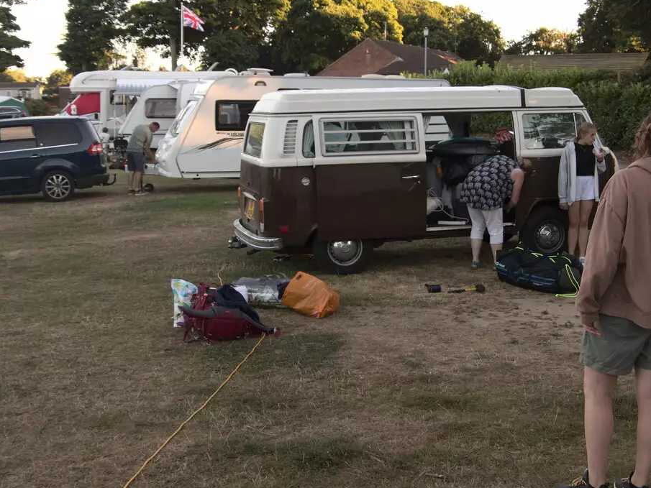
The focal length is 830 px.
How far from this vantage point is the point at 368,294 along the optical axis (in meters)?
8.42

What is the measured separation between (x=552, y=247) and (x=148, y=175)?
13.9 meters

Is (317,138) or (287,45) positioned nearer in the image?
(317,138)

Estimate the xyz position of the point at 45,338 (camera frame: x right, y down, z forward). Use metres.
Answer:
(-2.36, 0.79, 7.02)

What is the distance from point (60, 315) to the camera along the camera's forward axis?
775 centimetres

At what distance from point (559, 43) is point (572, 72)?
167 ft

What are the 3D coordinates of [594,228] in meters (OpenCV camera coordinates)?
(1.22, -0.07, 3.73)

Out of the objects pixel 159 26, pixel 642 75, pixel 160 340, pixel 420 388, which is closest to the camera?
pixel 420 388

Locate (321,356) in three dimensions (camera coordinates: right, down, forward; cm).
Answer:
(-3, 87, 638)

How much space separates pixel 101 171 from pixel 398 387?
12743mm

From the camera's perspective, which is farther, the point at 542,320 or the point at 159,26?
the point at 159,26

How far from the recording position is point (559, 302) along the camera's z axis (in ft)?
26.1

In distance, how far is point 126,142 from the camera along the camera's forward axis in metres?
21.2

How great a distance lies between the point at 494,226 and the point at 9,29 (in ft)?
241

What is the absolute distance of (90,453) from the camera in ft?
15.5

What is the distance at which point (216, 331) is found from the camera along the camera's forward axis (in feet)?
22.1

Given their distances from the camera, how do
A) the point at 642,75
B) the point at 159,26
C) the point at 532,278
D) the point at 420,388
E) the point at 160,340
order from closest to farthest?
the point at 420,388
the point at 160,340
the point at 532,278
the point at 642,75
the point at 159,26

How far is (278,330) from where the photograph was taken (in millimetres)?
7107

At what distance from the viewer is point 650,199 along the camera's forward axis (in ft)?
11.9

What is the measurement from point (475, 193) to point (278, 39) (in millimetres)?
58038

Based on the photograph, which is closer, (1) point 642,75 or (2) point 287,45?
(1) point 642,75

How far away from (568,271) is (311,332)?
2.87 meters

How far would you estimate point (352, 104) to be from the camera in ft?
29.9
